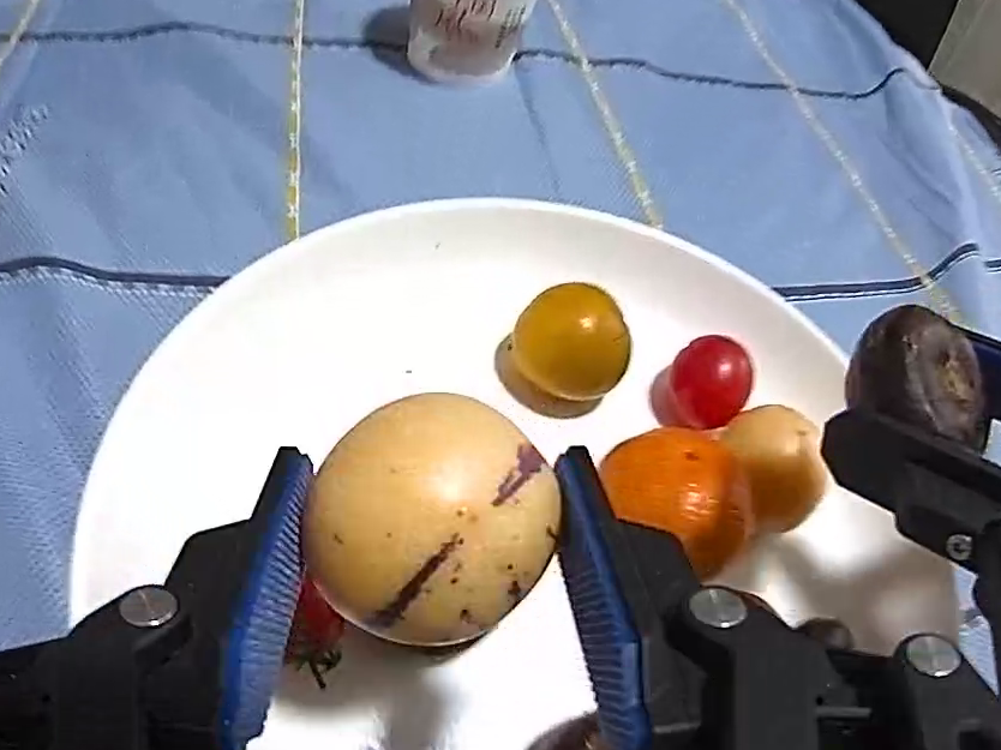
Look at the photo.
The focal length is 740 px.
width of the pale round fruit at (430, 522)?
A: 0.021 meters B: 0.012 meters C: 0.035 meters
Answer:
C
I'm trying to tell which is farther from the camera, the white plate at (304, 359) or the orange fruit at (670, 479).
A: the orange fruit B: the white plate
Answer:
B
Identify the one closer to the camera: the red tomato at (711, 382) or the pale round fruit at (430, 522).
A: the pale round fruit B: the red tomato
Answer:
A
